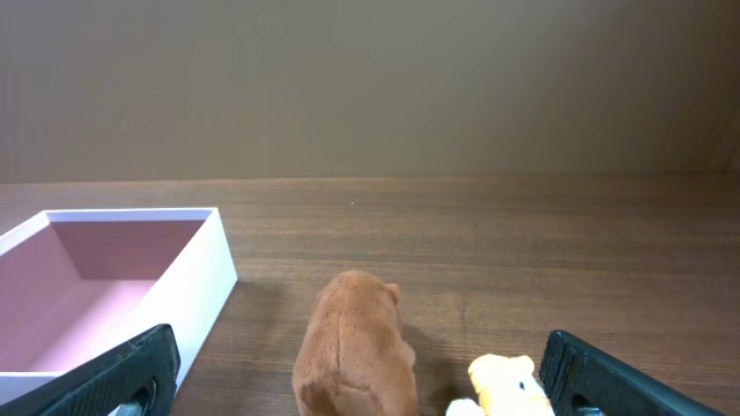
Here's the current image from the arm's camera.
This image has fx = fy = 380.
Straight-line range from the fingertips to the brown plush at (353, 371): 12.6 centimetres.
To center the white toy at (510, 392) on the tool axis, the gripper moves 8.7 centimetres right and 12.6 centimetres down.
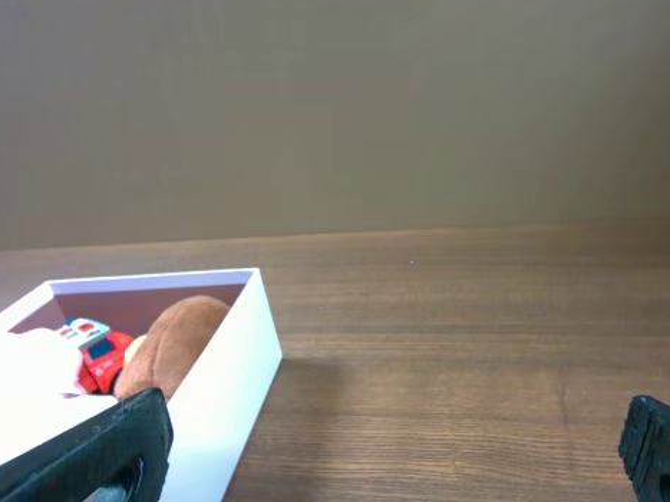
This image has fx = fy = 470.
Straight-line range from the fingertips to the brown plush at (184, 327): 27.1 centimetres.
